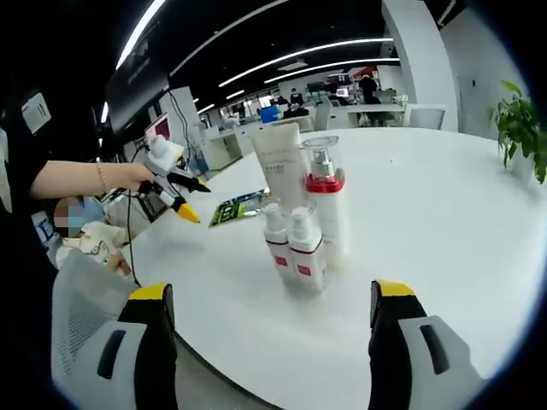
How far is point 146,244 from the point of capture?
0.45 metres

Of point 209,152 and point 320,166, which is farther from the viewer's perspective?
point 209,152

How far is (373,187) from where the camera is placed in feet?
1.19

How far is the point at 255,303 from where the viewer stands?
21.6 centimetres

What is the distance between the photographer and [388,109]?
1783 mm

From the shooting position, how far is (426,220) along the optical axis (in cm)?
22.7

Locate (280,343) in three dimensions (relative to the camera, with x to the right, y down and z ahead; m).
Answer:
(0.011, 0.154, 0.158)

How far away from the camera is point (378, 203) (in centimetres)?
31.2

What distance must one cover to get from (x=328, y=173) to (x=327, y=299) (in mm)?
148

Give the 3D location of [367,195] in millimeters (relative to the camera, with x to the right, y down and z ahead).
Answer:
(207, -22, 347)

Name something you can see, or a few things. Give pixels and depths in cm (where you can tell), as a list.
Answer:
- mesh chair (86,299)
- tall white tube (279,161): 19.5 cm
- red collar (325,184): 17.0 cm

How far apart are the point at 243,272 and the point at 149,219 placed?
172.4 centimetres

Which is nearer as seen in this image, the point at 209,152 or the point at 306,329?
the point at 306,329

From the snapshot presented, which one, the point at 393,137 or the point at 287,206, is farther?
the point at 393,137

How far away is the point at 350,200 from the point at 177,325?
392 mm

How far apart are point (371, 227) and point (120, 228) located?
1.17 m

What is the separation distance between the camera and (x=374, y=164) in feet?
1.50

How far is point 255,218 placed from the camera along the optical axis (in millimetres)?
401
